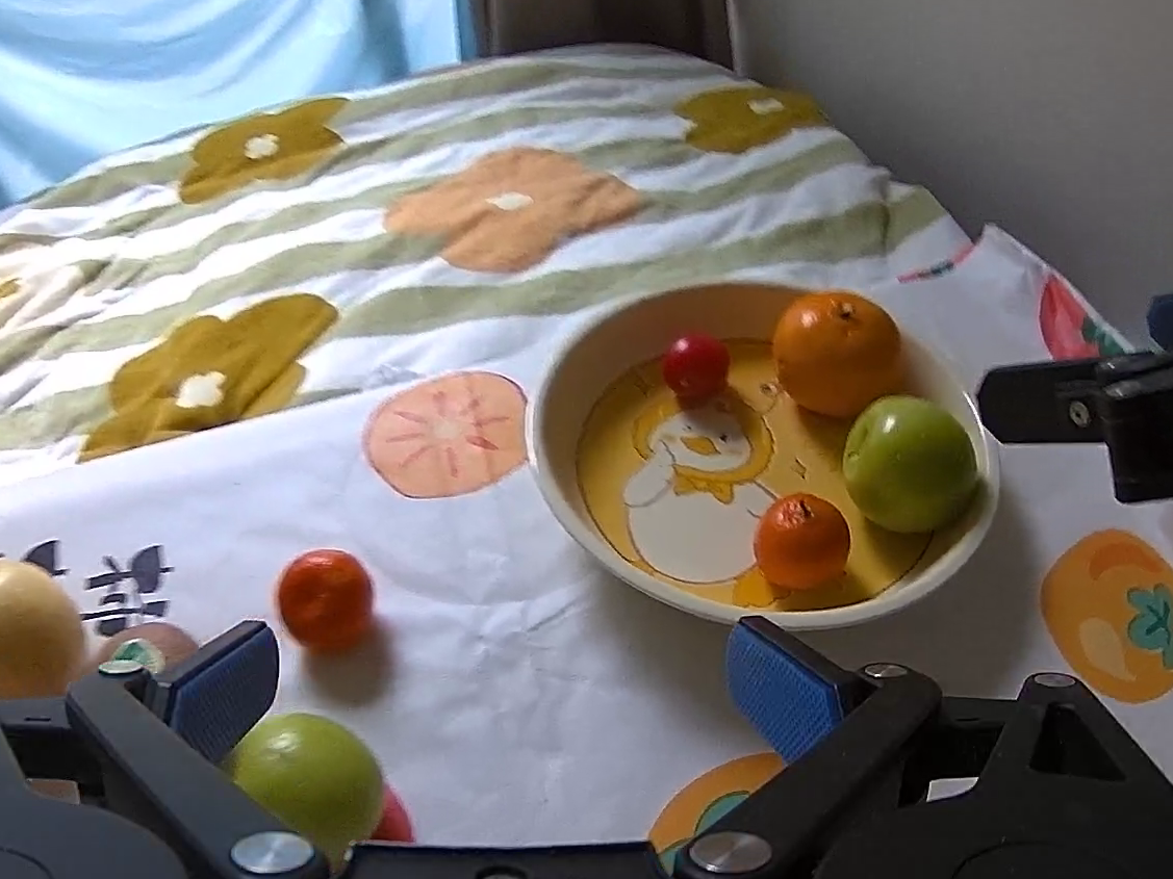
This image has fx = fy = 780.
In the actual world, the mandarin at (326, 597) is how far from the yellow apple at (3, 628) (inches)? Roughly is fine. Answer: roughly 5 in
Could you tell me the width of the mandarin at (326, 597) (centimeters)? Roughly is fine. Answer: roughly 4 cm
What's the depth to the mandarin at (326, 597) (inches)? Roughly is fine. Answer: roughly 11 in
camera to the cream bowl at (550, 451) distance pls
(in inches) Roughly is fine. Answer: roughly 12 in
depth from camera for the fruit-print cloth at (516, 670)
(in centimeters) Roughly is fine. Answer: roughly 28 cm
